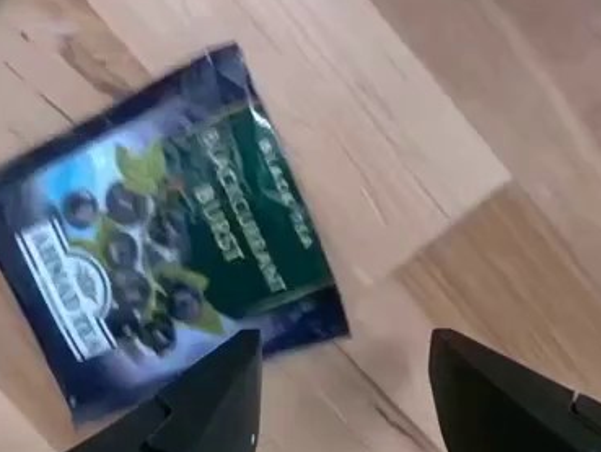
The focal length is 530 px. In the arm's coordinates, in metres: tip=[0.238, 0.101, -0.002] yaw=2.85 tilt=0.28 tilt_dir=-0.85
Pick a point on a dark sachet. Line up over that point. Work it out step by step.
Dark sachet: at (157, 274)
Spot straight below the gripper: (363, 330)
Error right in the image ≈ -0.049 m
Error up in the image ≈ 0.011 m
Image right, in the arm's axes = (cos(yaw), sin(yaw)) = (cos(2.85), sin(2.85)) = (-0.958, 0.287)
Image up, in the arm's axes = (-sin(yaw), cos(yaw)) = (-0.287, -0.958)
Move = error right × image right + error up × image up = -0.049 × (-0.958, 0.287) + 0.011 × (-0.287, -0.958) = (0.044, -0.025) m
Target = tip + move = (0.238, 0.101) + (0.044, -0.025) = (0.282, 0.076) m
Length of the move = √(0.044² + (-0.025)²) = 0.051 m
Lined up before moving (within 0.02 m)? 0.051 ≥ 0.02, so no
